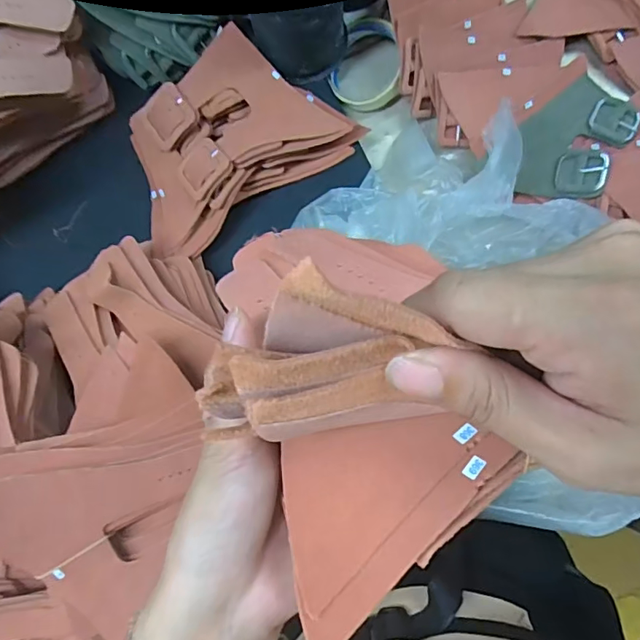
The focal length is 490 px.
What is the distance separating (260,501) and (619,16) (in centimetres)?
58.1

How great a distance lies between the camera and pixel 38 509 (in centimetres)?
33.7

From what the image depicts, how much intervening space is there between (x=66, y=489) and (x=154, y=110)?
35.0cm

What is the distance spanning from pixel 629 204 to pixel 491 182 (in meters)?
0.15

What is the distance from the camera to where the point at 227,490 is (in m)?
0.19

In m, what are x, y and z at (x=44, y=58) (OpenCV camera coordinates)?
(-0.251, -0.238, 0.448)

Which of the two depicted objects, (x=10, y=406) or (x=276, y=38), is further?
(x=276, y=38)

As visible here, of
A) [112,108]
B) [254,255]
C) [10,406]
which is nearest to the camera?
[254,255]

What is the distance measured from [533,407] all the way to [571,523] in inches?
13.90

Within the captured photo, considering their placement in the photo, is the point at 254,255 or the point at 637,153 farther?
the point at 637,153

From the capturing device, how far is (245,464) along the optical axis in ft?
0.62

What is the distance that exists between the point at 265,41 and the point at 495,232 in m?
0.29

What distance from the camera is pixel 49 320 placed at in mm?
452

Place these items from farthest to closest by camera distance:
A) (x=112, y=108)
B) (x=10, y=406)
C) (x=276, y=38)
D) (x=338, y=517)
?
(x=112, y=108) > (x=276, y=38) > (x=10, y=406) > (x=338, y=517)

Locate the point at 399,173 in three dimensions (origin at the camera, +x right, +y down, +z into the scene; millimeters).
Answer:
(81, -150, 505)

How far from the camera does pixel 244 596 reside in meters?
0.19

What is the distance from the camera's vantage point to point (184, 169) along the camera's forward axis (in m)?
0.49

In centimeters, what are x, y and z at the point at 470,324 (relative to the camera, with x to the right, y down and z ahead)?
(4.1, 0.1, 13.3)

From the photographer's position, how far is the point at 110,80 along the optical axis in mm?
532

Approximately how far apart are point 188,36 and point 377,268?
1.241 ft

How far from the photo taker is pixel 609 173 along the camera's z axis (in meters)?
0.47

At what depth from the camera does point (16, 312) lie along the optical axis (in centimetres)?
49.0

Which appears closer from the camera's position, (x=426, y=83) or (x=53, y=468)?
(x=53, y=468)
